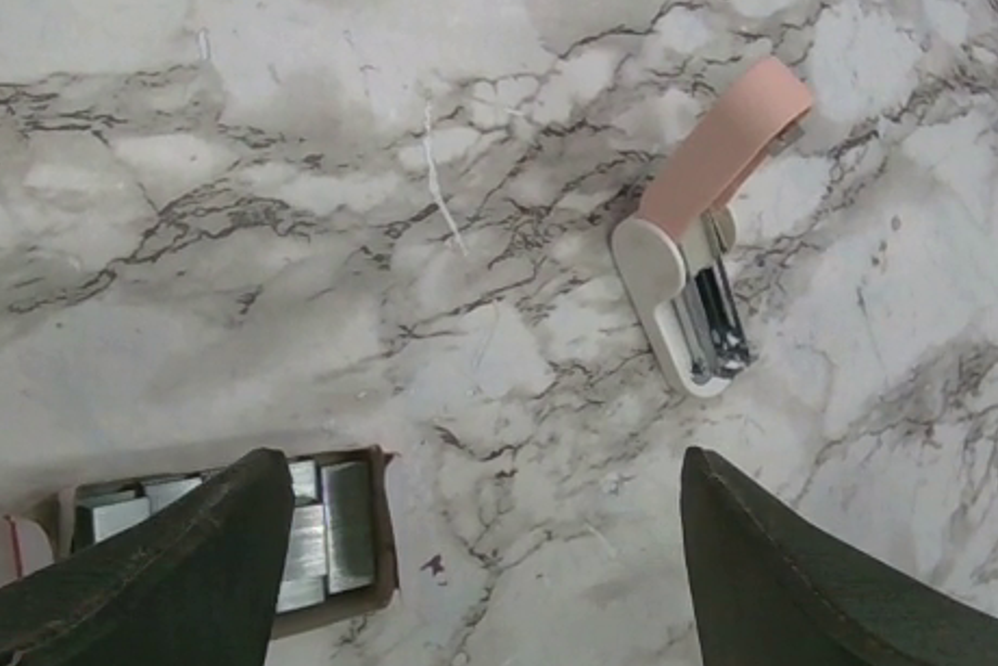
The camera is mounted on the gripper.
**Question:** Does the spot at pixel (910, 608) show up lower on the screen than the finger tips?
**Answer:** yes

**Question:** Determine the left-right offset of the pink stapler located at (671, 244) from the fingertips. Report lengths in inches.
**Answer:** 1.8 inches right

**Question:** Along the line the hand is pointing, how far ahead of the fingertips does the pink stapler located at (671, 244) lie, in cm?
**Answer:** 10.5 centimetres

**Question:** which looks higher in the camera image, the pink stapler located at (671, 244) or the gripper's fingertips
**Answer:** the pink stapler located at (671, 244)

